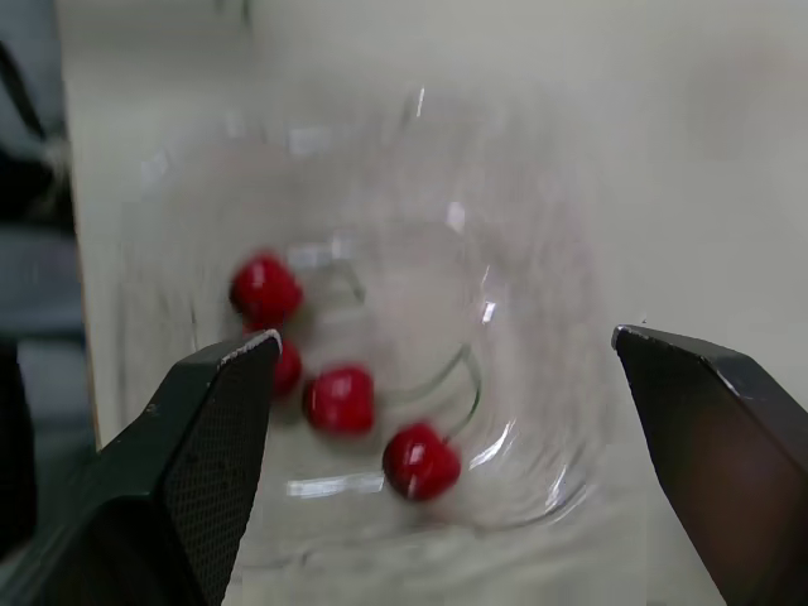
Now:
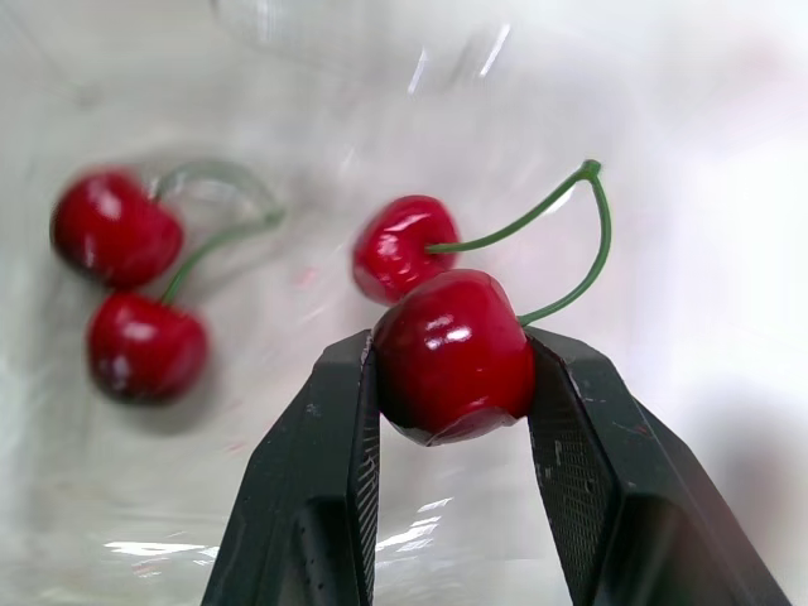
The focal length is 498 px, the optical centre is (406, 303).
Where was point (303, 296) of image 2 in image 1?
[384, 296]
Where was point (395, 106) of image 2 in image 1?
[412, 157]
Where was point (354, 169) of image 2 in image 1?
[395, 205]
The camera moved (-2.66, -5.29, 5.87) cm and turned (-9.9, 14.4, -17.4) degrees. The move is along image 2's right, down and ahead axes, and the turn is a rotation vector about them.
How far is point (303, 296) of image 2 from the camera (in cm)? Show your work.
Same point in image 1: (384, 296)
Lens distortion: small
With the camera's turn undone = (384, 296) rotated by (9.9, -14.4, 17.4) degrees = (271, 181)
Shift in y = 181 − 296 = -115 px
Pixels from centre = 181 − 303 = -122 px
Depth = (focal length × move down − pixels from centre × move ahead) ÷ shift = (498 × (-5.29) − (-122) × 5.87) ÷ (-115) = (-2634.42 − (-716.14)) ÷ (-115) = -1918.28 ÷ (-115) = 16.7 cm
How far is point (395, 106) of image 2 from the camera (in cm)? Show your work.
Same point in image 1: (412, 157)
Lens distortion: small
With the camera's turn undone = (412, 157) rotated by (9.9, -14.4, 17.4) degrees = (344, 44)
Shift in y = 44 − 106 = -62 px
Pixels from centre = 44 − 303 = -259 px
Depth = (focal length × move down − pixels from centre × move ahead) ÷ shift = (498 × (-5.29) − (-259) × 5.87) ÷ (-62) = (-2634.42 − (-1520.33)) ÷ (-62) = -1114.09 ÷ (-62) = 18.0 cm
